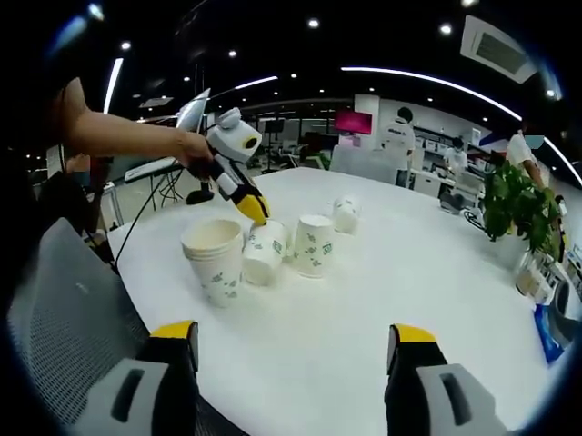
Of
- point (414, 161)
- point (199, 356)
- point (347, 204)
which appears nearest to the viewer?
point (199, 356)

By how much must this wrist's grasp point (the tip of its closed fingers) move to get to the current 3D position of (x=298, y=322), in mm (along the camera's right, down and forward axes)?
(-2, 54, 88)

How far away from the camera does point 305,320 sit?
217 mm

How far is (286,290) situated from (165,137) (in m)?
0.317

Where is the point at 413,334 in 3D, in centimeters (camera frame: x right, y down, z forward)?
(6.6, 5.6, 7.7)

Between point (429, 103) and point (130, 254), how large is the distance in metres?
5.889

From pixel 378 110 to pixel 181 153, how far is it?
5.383 metres

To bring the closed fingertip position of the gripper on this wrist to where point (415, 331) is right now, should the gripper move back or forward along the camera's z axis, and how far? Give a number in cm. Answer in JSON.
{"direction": "back", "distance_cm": 4.9}

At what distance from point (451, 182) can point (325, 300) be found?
3053 millimetres

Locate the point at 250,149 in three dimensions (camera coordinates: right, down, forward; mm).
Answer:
(-71, -143, 303)

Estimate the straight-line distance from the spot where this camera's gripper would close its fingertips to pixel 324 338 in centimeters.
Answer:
9.7

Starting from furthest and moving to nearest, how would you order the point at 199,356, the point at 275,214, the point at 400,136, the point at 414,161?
the point at 414,161 > the point at 400,136 > the point at 275,214 > the point at 199,356

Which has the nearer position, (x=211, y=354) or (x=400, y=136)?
(x=211, y=354)

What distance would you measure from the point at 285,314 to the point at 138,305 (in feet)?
0.715

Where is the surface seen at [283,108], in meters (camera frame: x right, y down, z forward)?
(-0.247, -3.730, 4.878)

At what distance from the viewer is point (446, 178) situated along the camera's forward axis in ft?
7.471

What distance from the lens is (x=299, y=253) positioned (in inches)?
11.31

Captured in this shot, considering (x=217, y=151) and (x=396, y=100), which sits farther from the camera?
(x=396, y=100)

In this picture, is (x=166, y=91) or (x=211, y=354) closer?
(x=211, y=354)

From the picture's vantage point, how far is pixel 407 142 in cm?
189.4

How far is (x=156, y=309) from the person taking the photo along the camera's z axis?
0.661 ft

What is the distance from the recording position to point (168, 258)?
12.13 inches

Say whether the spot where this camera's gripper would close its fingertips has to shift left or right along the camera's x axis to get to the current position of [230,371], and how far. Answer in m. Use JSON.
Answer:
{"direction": "left", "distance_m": 0.073}

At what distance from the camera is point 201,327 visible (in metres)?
0.192

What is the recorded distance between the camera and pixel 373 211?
574 mm

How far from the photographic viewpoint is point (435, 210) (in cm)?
66.8

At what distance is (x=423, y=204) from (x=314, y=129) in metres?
5.131
